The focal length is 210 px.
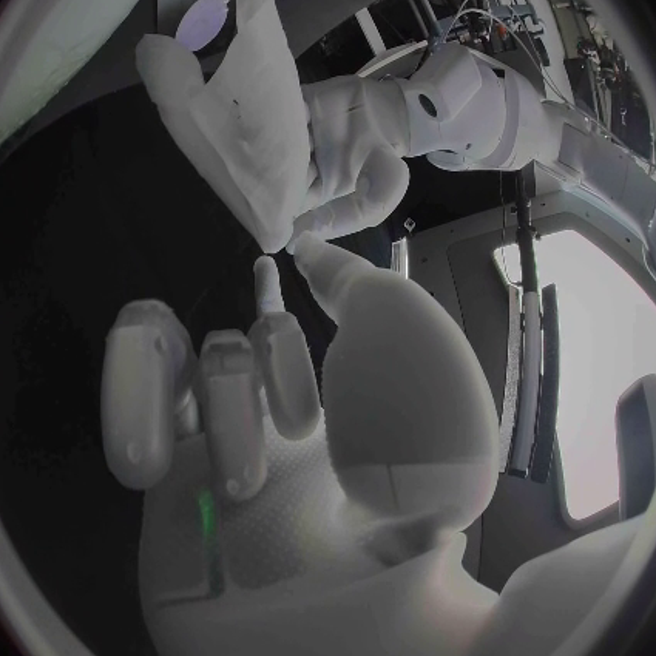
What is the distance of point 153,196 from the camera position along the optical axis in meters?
0.37

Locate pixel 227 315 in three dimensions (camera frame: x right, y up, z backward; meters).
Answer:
(-0.303, 0.027, -0.582)

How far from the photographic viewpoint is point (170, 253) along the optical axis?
16.76 inches

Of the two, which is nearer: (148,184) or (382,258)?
(148,184)

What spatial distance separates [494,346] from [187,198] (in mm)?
1831

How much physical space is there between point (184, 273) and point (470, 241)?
2.50 m

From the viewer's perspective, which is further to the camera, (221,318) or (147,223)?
(221,318)

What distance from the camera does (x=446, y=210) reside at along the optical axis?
7.137 feet

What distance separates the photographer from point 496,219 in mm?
1860

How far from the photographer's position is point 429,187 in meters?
2.07

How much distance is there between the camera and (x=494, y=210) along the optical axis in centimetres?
194.6

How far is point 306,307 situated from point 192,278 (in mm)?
542

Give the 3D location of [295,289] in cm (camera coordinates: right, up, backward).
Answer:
(-14.2, 13.6, -89.7)

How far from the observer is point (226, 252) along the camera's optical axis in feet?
1.91

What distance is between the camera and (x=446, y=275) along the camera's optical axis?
182.2 centimetres

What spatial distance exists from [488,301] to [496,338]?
0.32 meters

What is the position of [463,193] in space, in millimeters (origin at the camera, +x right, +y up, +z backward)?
(1667, 1268, -1998)

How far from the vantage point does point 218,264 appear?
0.56 m

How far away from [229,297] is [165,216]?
0.877 feet

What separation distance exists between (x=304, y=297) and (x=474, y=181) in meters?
2.44
